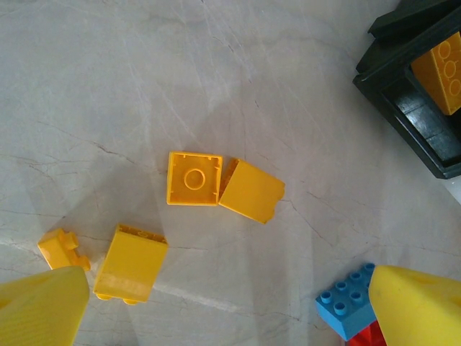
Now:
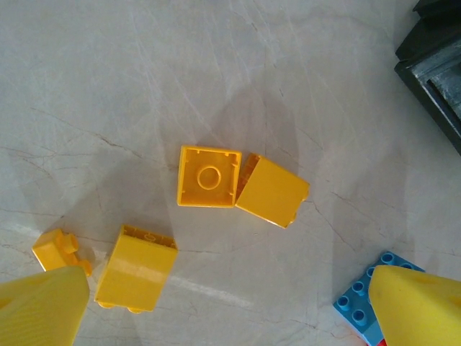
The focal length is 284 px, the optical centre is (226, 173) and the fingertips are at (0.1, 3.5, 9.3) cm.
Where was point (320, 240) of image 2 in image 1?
[298, 236]
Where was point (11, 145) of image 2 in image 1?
[19, 154]
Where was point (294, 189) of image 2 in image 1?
[271, 189]
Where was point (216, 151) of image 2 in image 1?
[200, 155]
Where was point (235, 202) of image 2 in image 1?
[219, 200]
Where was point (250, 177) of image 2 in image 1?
[231, 178]
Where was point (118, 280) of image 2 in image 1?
[114, 273]
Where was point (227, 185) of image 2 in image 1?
[211, 186]
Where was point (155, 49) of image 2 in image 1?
[145, 69]
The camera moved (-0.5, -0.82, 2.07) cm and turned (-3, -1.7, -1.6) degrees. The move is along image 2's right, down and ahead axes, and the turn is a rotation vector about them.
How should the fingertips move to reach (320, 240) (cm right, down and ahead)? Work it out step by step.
Same point in image 1: (298, 236)
Lens distortion: small
Corrected for the turn = (298, 236) rotated by (3, 1.7, 1.6) degrees = (305, 223)
Disparity in y = 223 - 240 = -17 px
Pixels from centre = 223 - 173 = 50 px
Depth = (focal length * move down - pixels from centre * move ahead) / disparity = (284 * (-0.82) - 50 * 2.07) / (-17) = (-232.88 - 103.5) / (-17) = -336.38 / (-17) = 19.8 cm
Right of the camera = (x - centre x) * depth / focal length = (320 - 226) * 19.8 / 284 = 6.6 cm
Down from the camera = (y - centre y) * depth / focal length = (240 - 173) * 19.8 / 284 = 4.7 cm
From the fingertips = (right, down, depth) - fingertips = (6.6, 4.7, 19.8) - (0.1, 3.5, 9.3) = (6.5, 1.2, 10.5) cm
Between the fingers? no
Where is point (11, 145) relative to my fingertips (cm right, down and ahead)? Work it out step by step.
Same point in image 1: (19, 154)
Lens distortion: small
Corrected for the turn = (19, 154) rotated by (3, 1.7, 1.6) degrees = (31, 134)
Disparity in x = 31 - 11 = 20 px
Pixels from centre = 31 - 226 = -195 px
Depth = (focal length * move right - pixels from centre * move ahead) / disparity = (284 * (-0.5) - (-195) * 2.07) / 20 = (-142 - (-403.65)) / 20 = 261.65 / 20 = 13.1 cm
Right of the camera = (x - centre x) * depth / focal length = (11 - 226) * 13.1 / 284 = -9.9 cm
Down from the camera = (y - centre y) * depth / focal length = (145 - 173) * 13.1 / 284 = -1.3 cm
From the fingertips = (right, down, depth) - fingertips = (-9.9, -1.3, 13.1) - (0.1, 3.5, 9.3) = (-10.0, -4.8, 3.8) cm
Between the fingers? no
